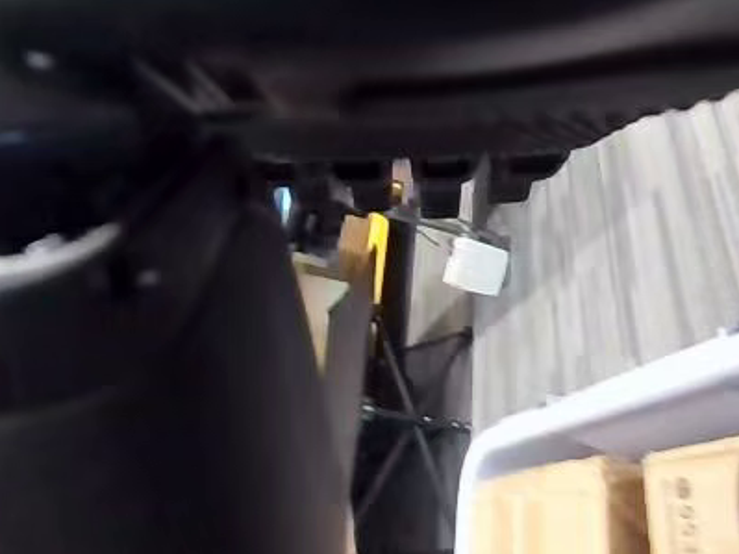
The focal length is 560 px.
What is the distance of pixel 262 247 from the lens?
6.3cm

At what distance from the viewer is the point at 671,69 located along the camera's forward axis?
55mm

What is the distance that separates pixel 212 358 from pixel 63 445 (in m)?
0.01

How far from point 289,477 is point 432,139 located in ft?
0.14

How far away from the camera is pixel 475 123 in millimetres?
62

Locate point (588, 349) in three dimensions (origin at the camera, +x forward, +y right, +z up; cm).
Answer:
(119.0, 45.0, -15.0)

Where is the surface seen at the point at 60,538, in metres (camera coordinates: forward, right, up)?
(0.053, -0.029, -0.024)

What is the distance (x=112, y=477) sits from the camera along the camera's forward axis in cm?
5.2

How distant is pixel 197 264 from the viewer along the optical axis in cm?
5.5

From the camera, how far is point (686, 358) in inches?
10.76

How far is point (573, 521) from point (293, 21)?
1.058 feet

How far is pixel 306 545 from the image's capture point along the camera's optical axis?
6.9cm

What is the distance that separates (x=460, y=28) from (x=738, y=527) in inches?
10.29

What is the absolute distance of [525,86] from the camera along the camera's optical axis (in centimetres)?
5.6

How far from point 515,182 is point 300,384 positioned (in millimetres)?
60

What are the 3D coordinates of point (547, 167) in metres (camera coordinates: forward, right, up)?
(0.104, 0.033, 0.020)

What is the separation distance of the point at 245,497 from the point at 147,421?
0.01 meters

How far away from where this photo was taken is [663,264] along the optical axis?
1.03 m
